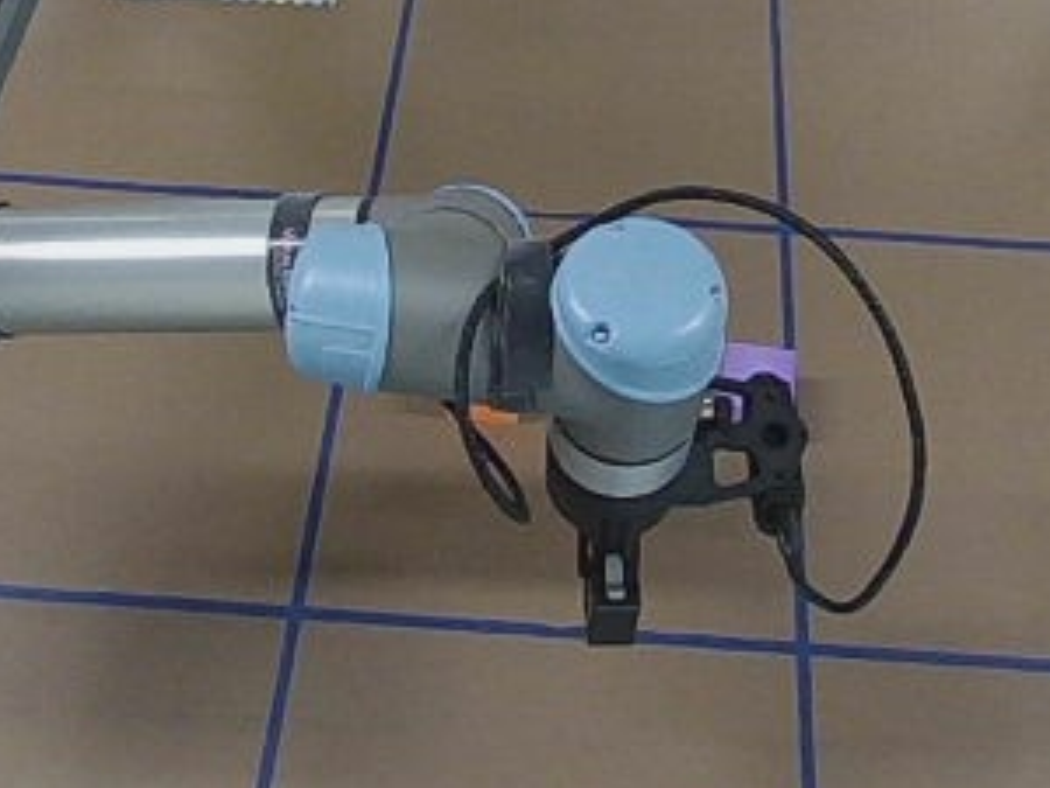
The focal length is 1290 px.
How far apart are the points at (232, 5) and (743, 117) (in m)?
0.563
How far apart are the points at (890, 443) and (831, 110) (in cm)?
37.4
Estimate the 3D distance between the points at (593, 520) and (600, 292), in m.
0.182
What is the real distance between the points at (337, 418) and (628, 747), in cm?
36.4
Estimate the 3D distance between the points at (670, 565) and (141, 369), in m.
0.494
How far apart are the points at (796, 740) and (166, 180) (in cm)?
76.9
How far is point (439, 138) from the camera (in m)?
1.299
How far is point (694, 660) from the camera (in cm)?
100.1
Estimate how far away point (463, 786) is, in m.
0.950
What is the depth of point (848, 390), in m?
1.135
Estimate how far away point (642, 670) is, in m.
0.994
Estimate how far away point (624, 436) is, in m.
0.588
